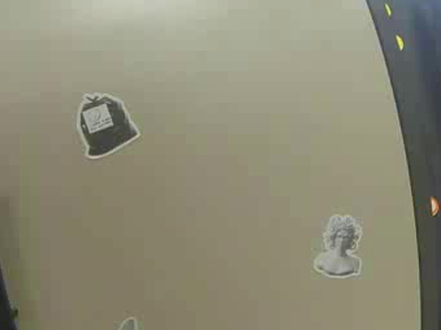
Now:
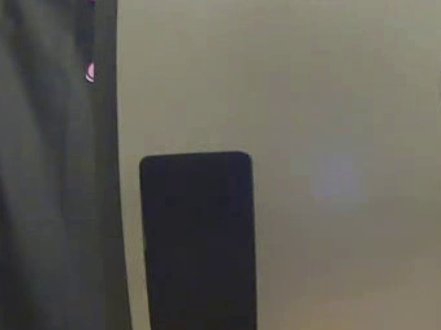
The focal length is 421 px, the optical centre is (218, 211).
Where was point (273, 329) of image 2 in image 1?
[15, 263]
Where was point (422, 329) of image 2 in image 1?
[84, 257]
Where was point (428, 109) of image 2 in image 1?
[72, 149]
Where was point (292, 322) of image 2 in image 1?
[22, 259]
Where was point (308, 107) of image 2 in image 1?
[17, 157]
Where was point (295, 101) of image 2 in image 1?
[12, 155]
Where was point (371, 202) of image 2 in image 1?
[47, 197]
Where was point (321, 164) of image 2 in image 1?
[24, 183]
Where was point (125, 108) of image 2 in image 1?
out of view
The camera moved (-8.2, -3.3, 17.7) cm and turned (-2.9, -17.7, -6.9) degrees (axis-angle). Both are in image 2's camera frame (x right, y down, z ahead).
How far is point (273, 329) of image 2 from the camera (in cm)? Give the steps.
Match in image 1: (15, 263)
Lens distortion: too large to triangulate
Estimated depth ~ 14.7 cm
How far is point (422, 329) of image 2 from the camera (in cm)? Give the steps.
Match in image 1: (84, 257)
Lens distortion: too large to triangulate
Estimated depth ~ 13.6 cm
